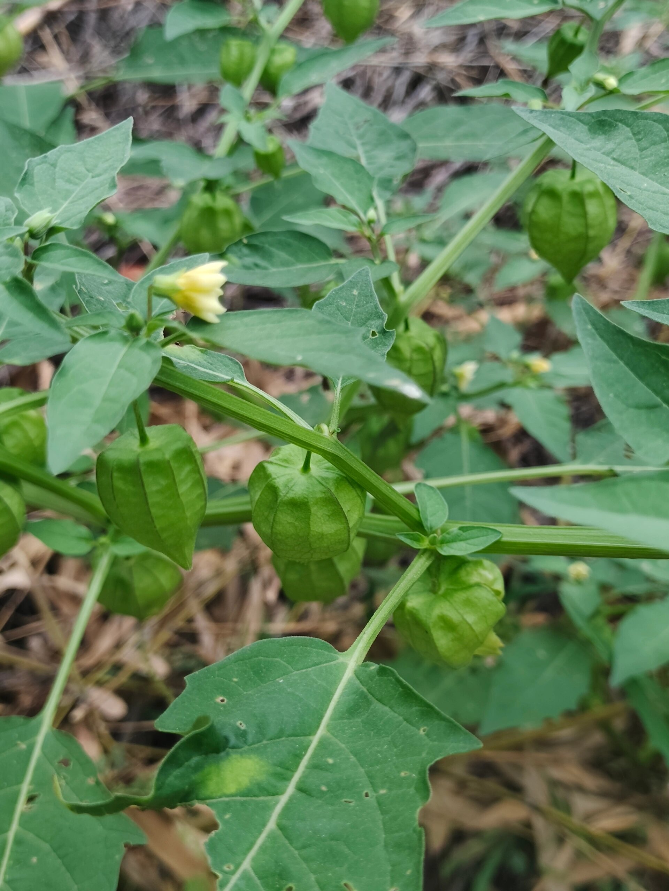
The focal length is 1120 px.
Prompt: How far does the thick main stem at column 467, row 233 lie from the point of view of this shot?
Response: Depth: 31.8cm.

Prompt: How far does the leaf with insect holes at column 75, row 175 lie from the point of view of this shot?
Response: Depth: 25.0cm.

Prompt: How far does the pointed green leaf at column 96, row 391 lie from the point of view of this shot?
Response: Depth: 21.1cm.

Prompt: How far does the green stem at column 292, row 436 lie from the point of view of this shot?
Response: Depth: 24.7cm.

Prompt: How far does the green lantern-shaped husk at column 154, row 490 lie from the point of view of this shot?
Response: Depth: 25.4cm.

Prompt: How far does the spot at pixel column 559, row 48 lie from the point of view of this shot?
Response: Depth: 33.0cm.

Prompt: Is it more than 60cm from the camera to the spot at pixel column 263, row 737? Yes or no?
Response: No

